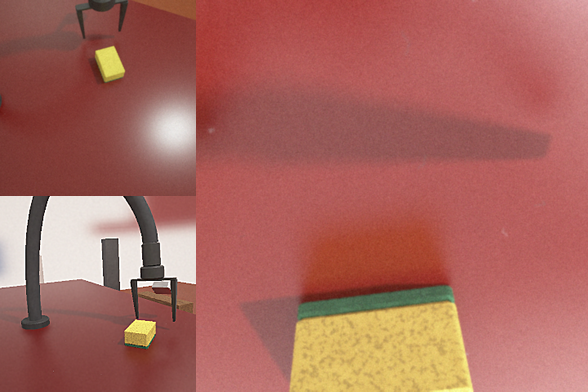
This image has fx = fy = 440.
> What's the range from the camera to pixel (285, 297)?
15.7 centimeters.
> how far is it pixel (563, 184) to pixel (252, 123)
8.8 centimeters.
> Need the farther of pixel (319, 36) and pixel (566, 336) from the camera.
Pixel (566, 336).
